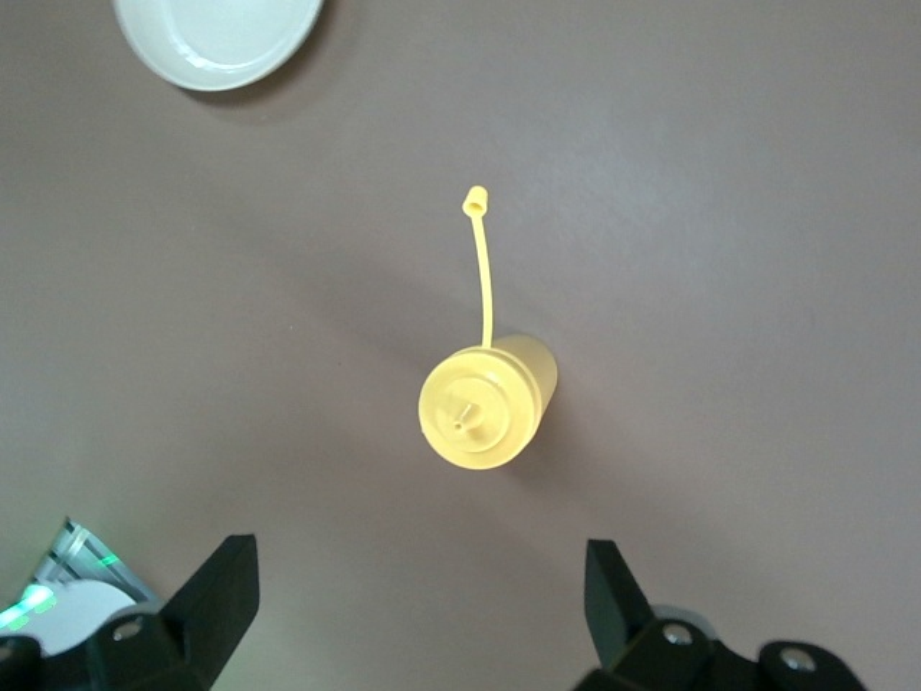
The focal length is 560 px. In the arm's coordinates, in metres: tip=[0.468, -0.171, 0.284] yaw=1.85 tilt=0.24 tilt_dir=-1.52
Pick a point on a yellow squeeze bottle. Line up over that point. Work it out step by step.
Yellow squeeze bottle: pixel (484, 399)
Where the gripper would land: (494, 452)
Offset right in the picture ≈ -0.005 m
Offset up in the picture ≈ 0.026 m
Picture right, in the arm's axes = (cos(yaw), sin(yaw)) = (cos(1.85), sin(1.85)) = (-0.276, 0.961)
Picture up, in the arm's axes = (-sin(yaw), cos(yaw)) = (-0.961, -0.276)
Move = offset right * picture right + offset up * picture up = -0.005 * (-0.276, 0.961) + 0.026 * (-0.961, -0.276) = (-0.024, -0.012) m
New position = tip + move = (0.468, -0.171) + (-0.024, -0.012) = (0.444, -0.183) m
Distance to move = sqrt((-0.024)^2 + (-0.012)^2) = 0.027 m
Lined up before moving (within 0.02 m)? 0.027 >= 0.02, so no
